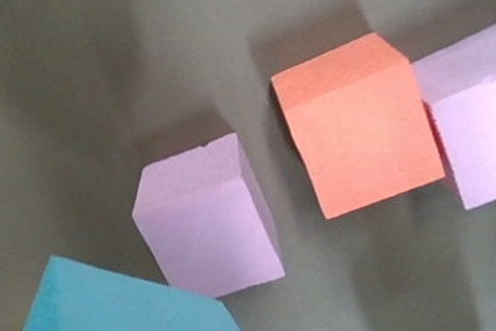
Fingers open to 4.6 inches. Is the orange block at 352,105 narrow enough for them? yes
Which direction must the orange block at 352,105 be moved, horizontally, to be centred in the photograph? left
